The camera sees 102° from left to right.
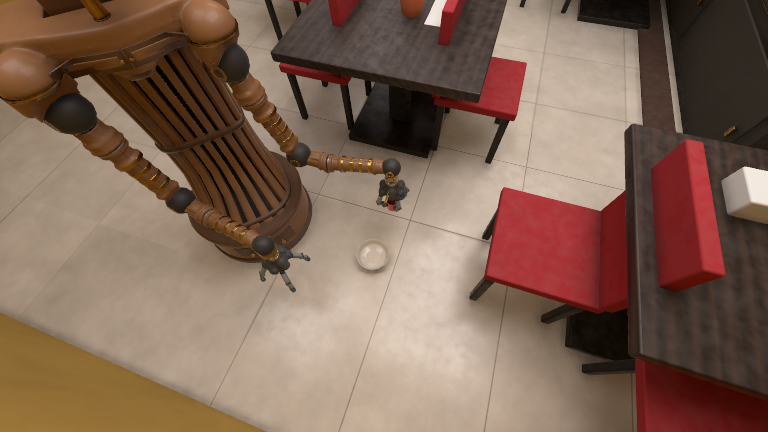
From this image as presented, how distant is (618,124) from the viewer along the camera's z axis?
7.072 feet

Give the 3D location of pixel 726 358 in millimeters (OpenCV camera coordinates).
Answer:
(874, 364, 798)

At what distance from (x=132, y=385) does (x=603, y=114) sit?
121.82 inches

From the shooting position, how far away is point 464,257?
1735 mm

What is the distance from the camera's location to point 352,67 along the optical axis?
1.378 m

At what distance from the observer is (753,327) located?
2.724 ft

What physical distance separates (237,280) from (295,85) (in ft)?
4.084

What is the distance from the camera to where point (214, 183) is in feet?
4.879

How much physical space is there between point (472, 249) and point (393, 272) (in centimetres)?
46.4

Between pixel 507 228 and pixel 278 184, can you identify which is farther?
pixel 278 184

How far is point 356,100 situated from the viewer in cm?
234.4

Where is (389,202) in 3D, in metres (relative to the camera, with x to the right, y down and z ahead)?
(0.029, -0.071, 1.641)

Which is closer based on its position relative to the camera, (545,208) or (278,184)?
(545,208)

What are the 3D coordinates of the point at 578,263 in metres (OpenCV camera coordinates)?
(0.769, 0.188, 1.236)

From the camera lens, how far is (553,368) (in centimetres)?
146.4

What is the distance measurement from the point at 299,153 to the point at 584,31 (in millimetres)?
2774

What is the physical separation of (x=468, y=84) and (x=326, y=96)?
4.521ft

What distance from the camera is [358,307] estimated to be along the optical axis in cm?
162.4

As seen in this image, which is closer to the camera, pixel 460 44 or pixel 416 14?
pixel 460 44

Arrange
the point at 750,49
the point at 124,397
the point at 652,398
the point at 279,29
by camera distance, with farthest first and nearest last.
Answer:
1. the point at 279,29
2. the point at 750,49
3. the point at 124,397
4. the point at 652,398

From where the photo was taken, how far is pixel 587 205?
6.119ft

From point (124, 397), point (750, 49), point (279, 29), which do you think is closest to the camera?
point (124, 397)

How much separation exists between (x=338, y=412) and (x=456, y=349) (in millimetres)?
615
